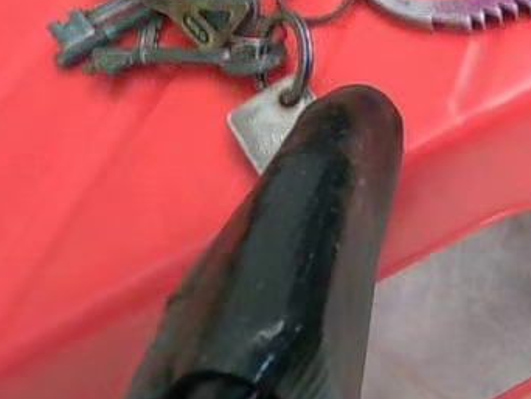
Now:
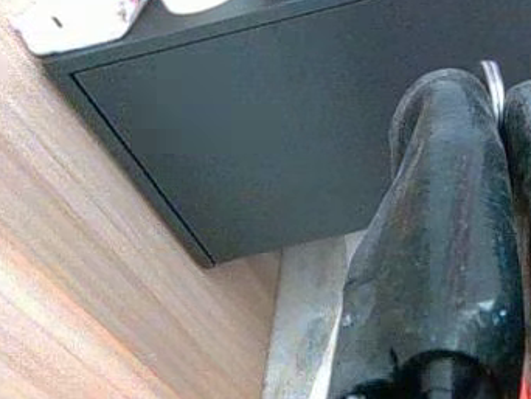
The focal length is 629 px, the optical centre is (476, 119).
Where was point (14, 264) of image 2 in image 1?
out of view
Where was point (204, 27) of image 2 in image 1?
out of view
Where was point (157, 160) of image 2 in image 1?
out of view
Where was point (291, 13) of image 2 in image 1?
out of view
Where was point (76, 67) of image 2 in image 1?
out of view
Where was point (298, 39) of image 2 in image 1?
out of view
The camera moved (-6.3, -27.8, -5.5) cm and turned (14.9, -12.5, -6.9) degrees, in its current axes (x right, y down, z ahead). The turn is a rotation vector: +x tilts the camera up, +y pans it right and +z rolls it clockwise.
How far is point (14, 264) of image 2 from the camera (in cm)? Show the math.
Same point in image 1: out of view, so can't triangulate
Depth by eye ≈ 57.7 cm
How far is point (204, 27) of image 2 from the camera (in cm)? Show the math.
Same point in image 1: out of view, so can't triangulate
Depth by eye ≈ 63.8 cm
